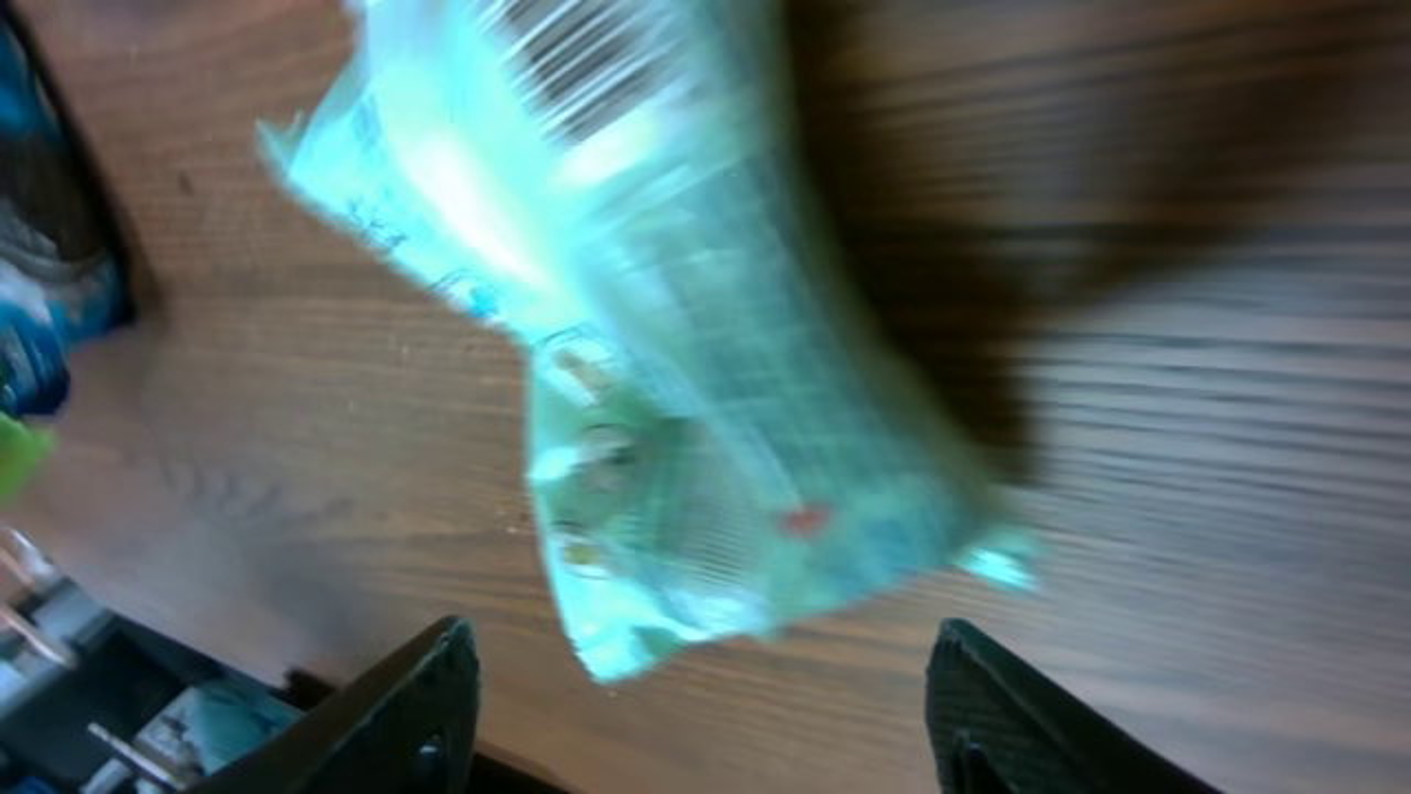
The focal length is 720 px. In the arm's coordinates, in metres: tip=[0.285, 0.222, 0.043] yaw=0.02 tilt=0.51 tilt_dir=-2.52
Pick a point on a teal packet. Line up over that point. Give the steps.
Teal packet: pixel (686, 378)
Going straight down, the gripper lands at: (744, 564)
Offset right in the picture ≈ -0.012 m
Offset up in the picture ≈ 0.025 m
Picture right, in the arm's axes = (cos(yaw), sin(yaw)) = (cos(0.02), sin(0.02)) = (1.000, 0.020)
Picture up, in the arm's axes = (-sin(yaw), cos(yaw)) = (-0.020, 1.000)
Move = offset right · picture right + offset up · picture up = -0.012 · (1.000, 0.020) + 0.025 · (-0.020, 1.000) = (-0.013, 0.025) m
Target = tip + move = (0.285, 0.222) + (-0.013, 0.025) = (0.272, 0.247) m
Distance to move = √((-0.013)² + 0.025²) = 0.028 m
Lined up before the move (within 0.02 m)? 0.028 ≥ 0.02, so no
